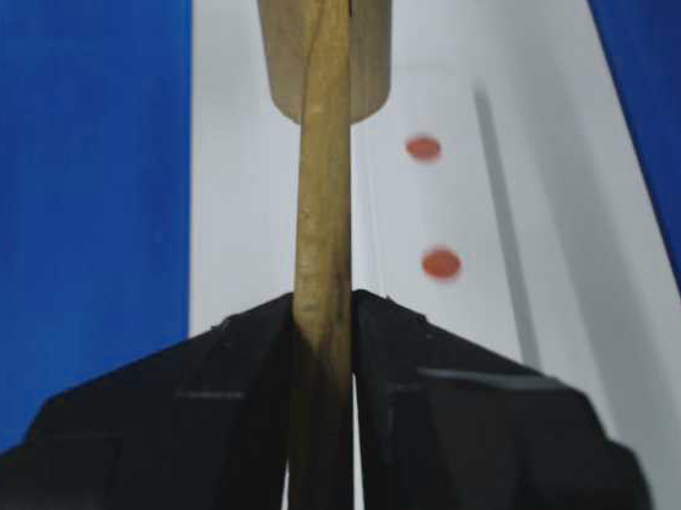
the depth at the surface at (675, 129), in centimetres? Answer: 38.1 cm or so.
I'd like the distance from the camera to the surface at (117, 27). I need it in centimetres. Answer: About 41.8 cm from the camera.
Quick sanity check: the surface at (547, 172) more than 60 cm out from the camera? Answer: No
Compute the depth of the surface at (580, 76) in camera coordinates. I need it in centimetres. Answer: Depth: 39.6 cm.
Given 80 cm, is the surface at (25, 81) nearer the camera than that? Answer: Yes
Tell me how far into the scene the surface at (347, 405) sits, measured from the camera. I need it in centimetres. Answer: The camera is 12.6 cm from the surface at (347, 405).
